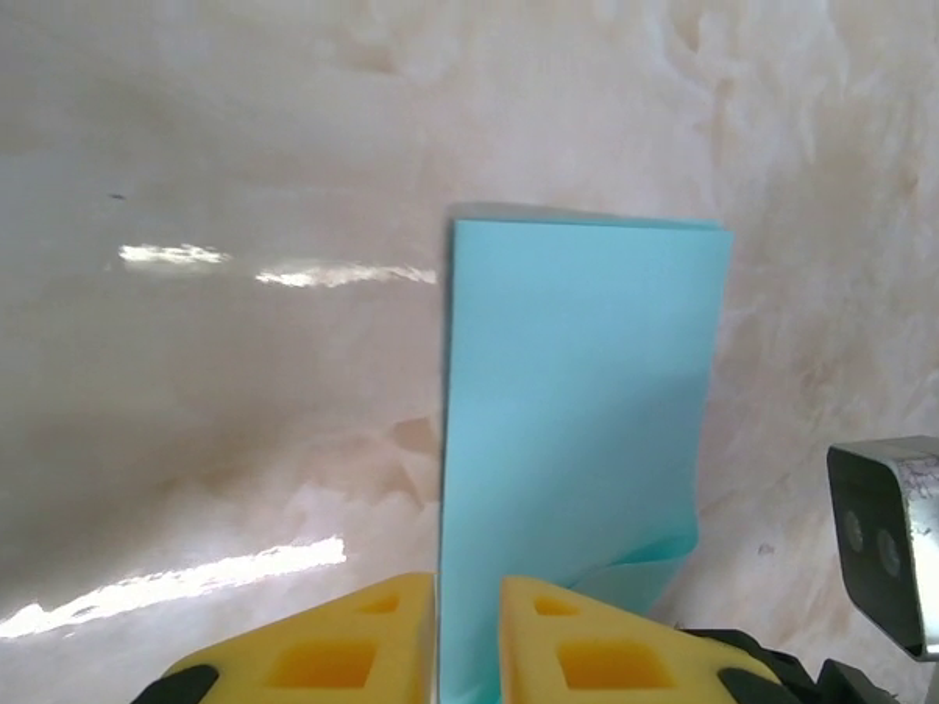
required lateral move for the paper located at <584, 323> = right
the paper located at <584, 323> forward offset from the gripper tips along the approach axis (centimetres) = 7
